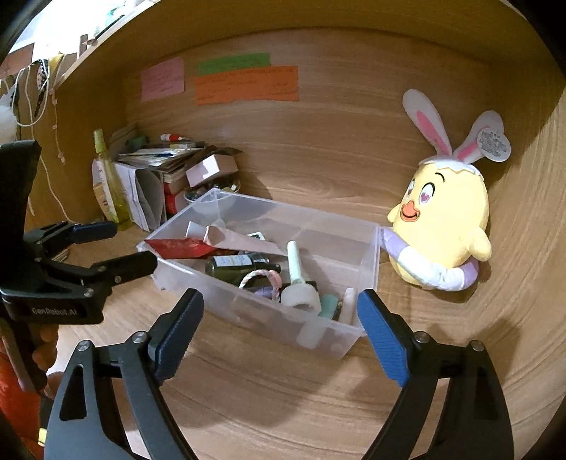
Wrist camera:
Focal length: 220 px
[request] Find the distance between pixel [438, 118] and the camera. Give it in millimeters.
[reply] The depth is 209 millimeters.
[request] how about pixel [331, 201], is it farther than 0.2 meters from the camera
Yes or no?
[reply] yes
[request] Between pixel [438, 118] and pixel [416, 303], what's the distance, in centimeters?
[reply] Best guess: 25.8 centimeters.
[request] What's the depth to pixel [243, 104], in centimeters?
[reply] Approximately 33.9 centimeters.
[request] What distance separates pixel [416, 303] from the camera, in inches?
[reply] That's 9.6 inches.
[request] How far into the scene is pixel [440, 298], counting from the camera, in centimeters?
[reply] I'd say 24.3 centimeters.
